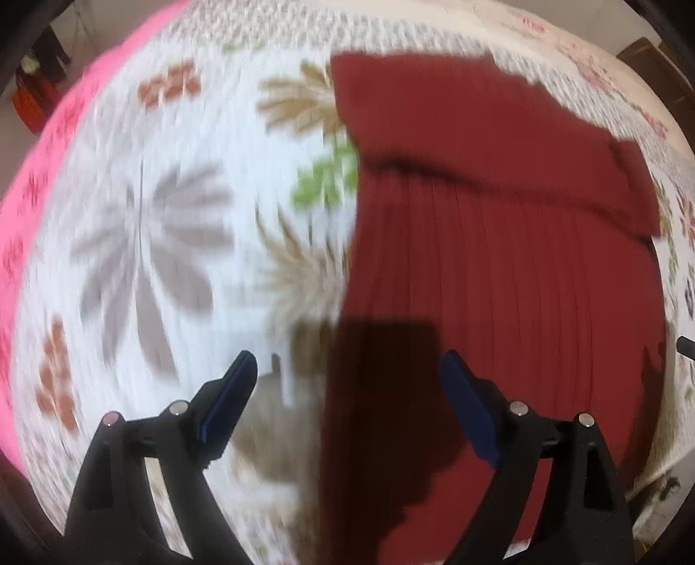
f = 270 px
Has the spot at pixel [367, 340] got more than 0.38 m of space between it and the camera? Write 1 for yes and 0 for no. 0
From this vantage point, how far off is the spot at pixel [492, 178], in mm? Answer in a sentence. The spot at pixel [492, 178] lies at roughly 227 mm from the camera.
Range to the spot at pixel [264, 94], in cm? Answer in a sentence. The distance from the camera to the spot at pixel [264, 94] is 22.7 cm.
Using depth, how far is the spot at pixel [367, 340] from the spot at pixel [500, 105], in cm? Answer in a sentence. The real-world distance between the spot at pixel [367, 340] and the spot at pixel [500, 105] is approximately 33.2 cm.
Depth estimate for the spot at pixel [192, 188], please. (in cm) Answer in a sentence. Measured from the camera, the spot at pixel [192, 188] is 19.9 cm away.
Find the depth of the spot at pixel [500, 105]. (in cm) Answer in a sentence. Measured from the camera, the spot at pixel [500, 105] is 24.3 cm away.
